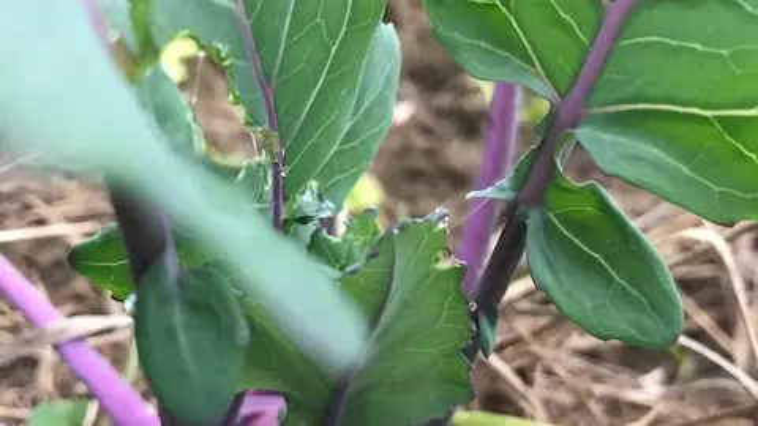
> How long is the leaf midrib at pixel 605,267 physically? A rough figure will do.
2 in end to end.
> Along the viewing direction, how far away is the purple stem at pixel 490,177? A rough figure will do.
About 25 in.
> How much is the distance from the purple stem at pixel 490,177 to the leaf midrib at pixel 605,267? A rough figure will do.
Straight line: 5 in.
